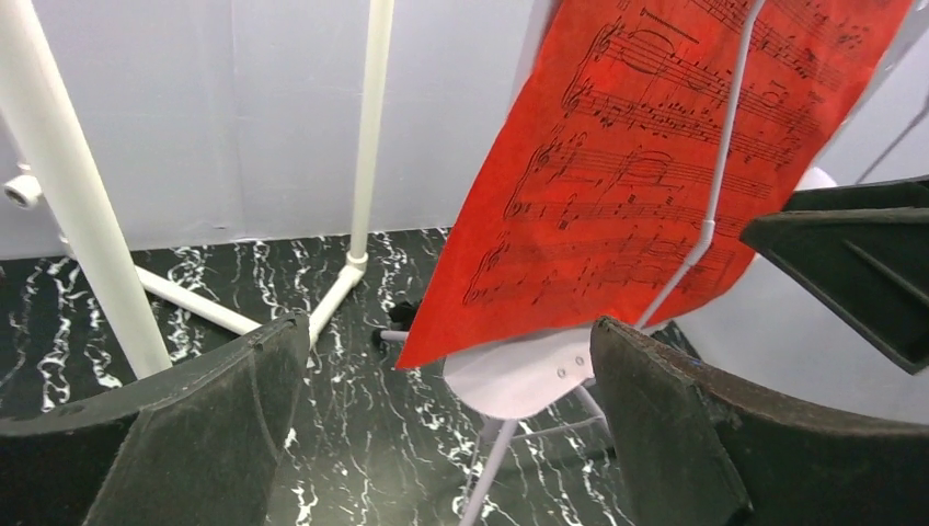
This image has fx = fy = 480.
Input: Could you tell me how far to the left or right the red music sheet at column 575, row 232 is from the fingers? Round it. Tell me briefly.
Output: It's 0.05 m right.
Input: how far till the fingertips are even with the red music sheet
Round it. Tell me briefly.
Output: Close to 0.04 m.
